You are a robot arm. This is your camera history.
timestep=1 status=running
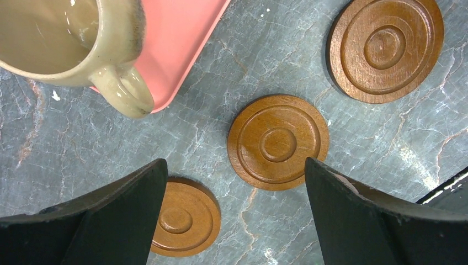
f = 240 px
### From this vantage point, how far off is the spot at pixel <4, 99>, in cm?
Around 24.2 centimeters

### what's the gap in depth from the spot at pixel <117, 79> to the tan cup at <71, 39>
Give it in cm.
Around 5.1 centimeters

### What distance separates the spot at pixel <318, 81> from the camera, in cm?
Around 24.5 centimeters

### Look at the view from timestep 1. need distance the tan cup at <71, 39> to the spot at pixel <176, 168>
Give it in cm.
Around 16.1 centimeters

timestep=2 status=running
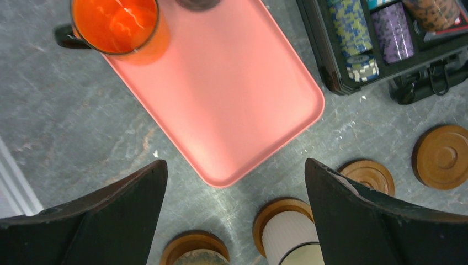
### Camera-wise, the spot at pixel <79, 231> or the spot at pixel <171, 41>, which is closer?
The spot at pixel <79, 231>

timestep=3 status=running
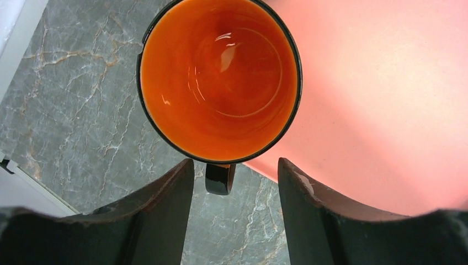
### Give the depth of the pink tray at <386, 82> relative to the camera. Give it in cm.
Around 18.8 centimeters

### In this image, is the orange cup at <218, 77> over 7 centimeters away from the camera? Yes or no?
Yes

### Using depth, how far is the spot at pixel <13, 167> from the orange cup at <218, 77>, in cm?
Around 30.6 centimeters

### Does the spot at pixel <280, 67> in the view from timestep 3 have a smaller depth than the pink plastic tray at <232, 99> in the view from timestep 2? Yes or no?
Yes

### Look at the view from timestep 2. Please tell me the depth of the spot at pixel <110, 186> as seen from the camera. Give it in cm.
Around 9.7 centimeters

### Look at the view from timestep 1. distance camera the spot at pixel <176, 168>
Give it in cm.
Around 27.2 centimeters

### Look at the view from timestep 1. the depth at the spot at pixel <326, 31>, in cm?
Around 23.1 centimeters

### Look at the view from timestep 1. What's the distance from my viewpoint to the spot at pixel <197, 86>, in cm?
Around 24.4 centimeters

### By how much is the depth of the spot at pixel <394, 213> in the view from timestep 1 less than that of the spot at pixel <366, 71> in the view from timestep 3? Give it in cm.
12.2 centimeters

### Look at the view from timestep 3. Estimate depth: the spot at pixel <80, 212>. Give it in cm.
Around 28.3 centimeters

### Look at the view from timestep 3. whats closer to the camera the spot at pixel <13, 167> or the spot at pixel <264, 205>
The spot at pixel <264, 205>

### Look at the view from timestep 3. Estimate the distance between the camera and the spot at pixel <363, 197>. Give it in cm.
Around 22.0 centimeters

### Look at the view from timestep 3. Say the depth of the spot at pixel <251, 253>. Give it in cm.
Around 26.4 centimeters

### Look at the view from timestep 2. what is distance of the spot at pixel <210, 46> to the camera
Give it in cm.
Around 34.2 centimeters

